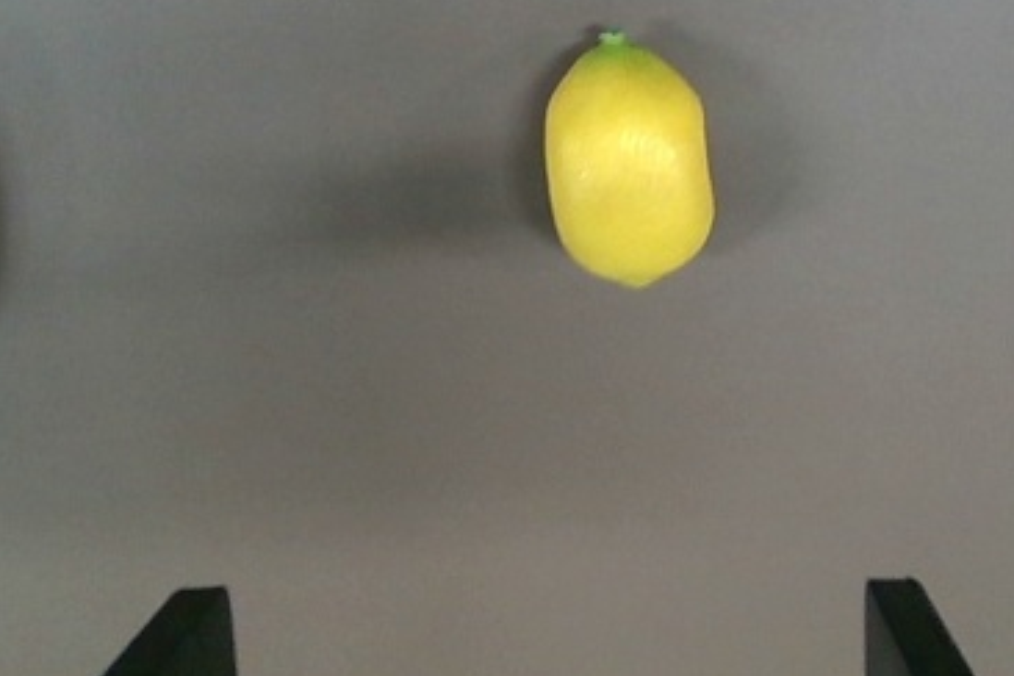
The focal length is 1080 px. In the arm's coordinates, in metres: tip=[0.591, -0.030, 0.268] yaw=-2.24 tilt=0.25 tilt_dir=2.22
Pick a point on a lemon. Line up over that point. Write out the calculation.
Lemon: pixel (627, 162)
Where the gripper would land: (623, 167)
Gap right in the picture ≈ 0.001 m
Gap up in the picture ≈ 0.002 m
Picture right, in the arm's axes = (cos(yaw), sin(yaw)) = (cos(-2.24), sin(-2.24)) = (-0.620, -0.784)
Picture up, in the arm's axes = (-sin(yaw), cos(yaw)) = (0.784, -0.620)
Move = gap right × picture right + gap up × picture up = 0.001 × (-0.620, -0.784) + 0.002 × (0.784, -0.620) = (0.001, -0.002) m
Target = tip + move = (0.591, -0.030) + (0.001, -0.002) = (0.592, -0.032) m
Length of the move = √(0.001² + (-0.002)²) = 0.002 m
Lined up before the move (within 0.02 m)? 0.002 < 0.02, so yes
